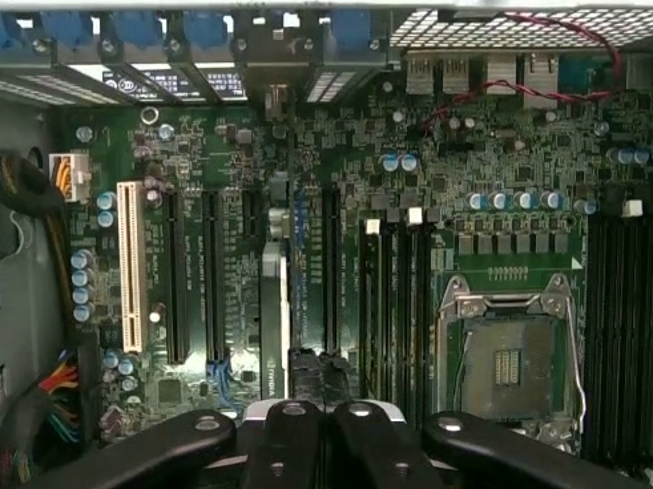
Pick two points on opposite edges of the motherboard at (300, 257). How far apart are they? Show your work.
Physical size ~ 27.3 cm
Edge pixels: (72, 253), (589, 263)
Size in the image = sqrt((589 - 72)**2 + (263 - 253)**2) = 517 px
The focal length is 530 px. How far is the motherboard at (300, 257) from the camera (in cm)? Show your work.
Depth = focal length * physical size / size in the image = 530 * 27.3 / 517 = 28.0 cm
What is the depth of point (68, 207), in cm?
26.8
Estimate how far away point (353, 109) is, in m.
0.271
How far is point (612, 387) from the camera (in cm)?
28.6
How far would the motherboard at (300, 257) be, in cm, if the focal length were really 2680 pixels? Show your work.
Depth = focal length * physical size / size in the image = 2680 * 27.3 / 517 = 141.5 cm
